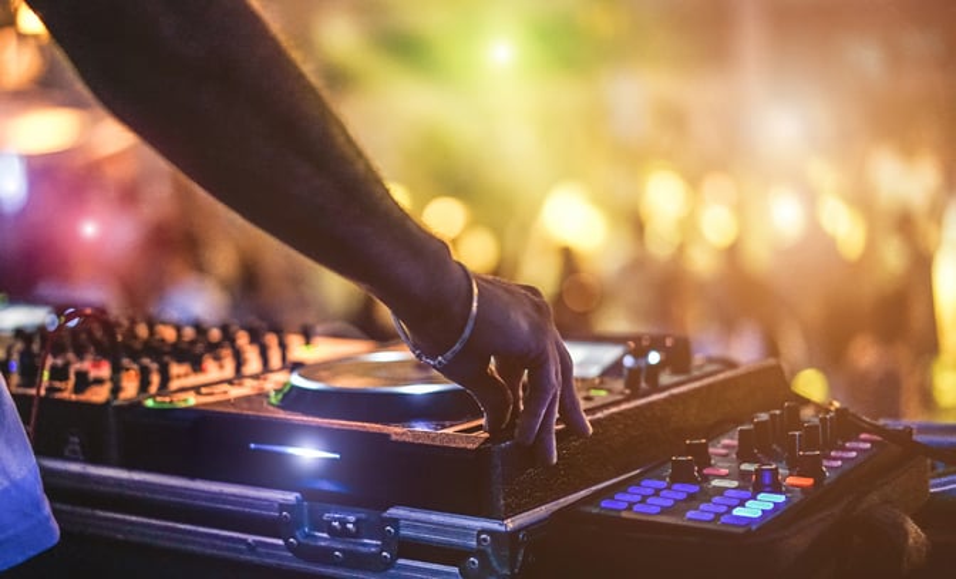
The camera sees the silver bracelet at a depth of 1.2 m.
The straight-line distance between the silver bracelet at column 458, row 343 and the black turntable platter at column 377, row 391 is 0.2 m.
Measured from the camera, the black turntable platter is 1.3 m away.
